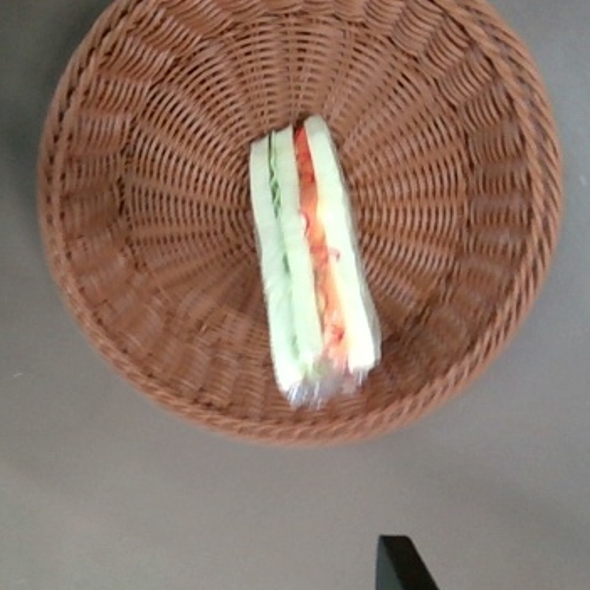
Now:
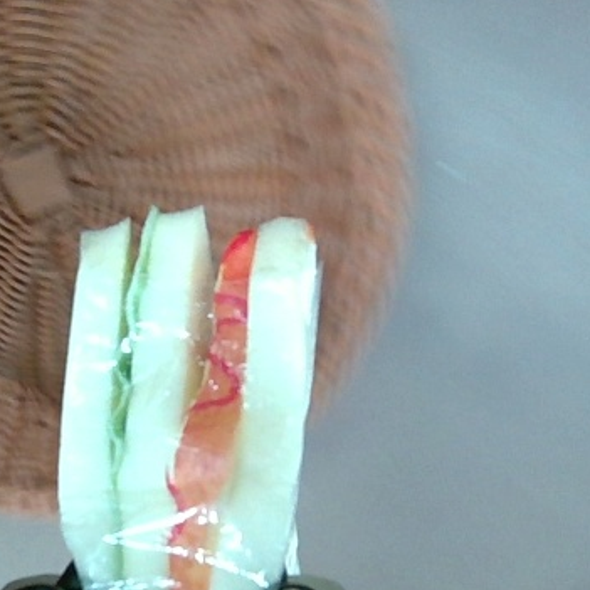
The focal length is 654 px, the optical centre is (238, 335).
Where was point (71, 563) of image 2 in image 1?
on the gripper
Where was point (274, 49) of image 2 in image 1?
[457, 109]
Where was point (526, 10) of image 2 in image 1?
out of view
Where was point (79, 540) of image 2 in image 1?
moved
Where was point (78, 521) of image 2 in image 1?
moved
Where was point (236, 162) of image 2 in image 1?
[427, 185]
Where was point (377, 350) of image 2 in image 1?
[525, 313]
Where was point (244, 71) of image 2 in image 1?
[434, 124]
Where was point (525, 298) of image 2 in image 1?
out of view
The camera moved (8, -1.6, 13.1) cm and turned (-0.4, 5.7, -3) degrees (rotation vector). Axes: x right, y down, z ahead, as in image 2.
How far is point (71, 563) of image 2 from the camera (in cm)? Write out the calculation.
In image 1: it moves with the camera, so can't triangulate
Depth ≈ 13.0 cm
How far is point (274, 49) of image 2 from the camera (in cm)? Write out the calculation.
In image 1: (457, 109)
Lens distortion: small
Corrected for the turn = (457, 109) rotated by (0.4, -5.7, 3) degrees = (398, 120)
Disparity in x = 398 - 274 = 124 px
Pixels from centre = 398 - 238 = 160 px
Depth = (focal length · move right - pixels from centre · move ahead) / disparity = (654 · 8 - 160 · 13.1) / 124 = (5232 - 2096) / 124 = 3136 / 124 = 25.3 cm
